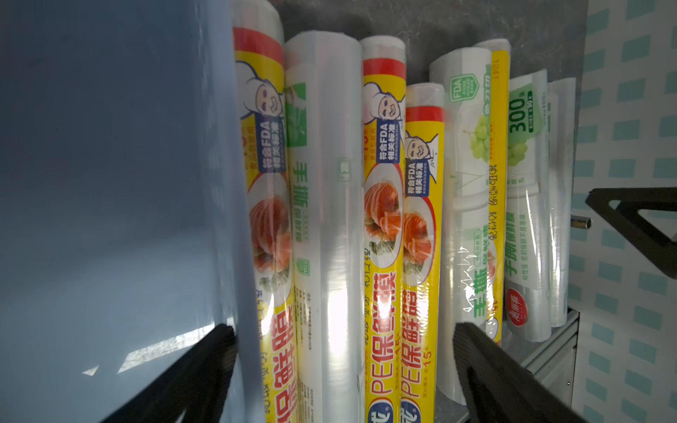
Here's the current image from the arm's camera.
(1) Let me know if the red logo at <516, 304> or the silvery-white roll at <323, 56> is nearer to the fingertips. Answer in a sentence.
Solution: If you compare the red logo at <516, 304> and the silvery-white roll at <323, 56>, the one nearest the gripper jaws is the silvery-white roll.
